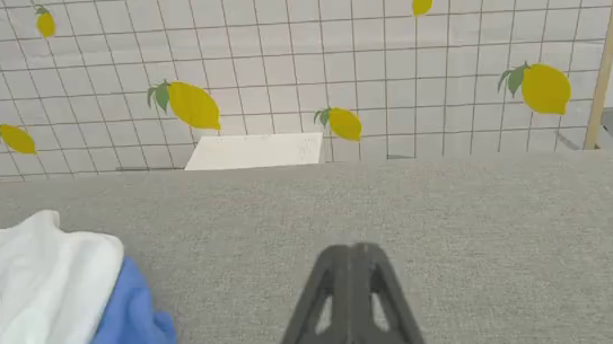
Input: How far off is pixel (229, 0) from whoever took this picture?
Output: about 85.6 cm
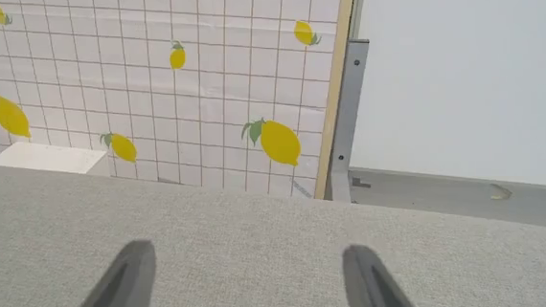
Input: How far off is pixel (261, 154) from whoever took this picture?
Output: about 96.1 cm
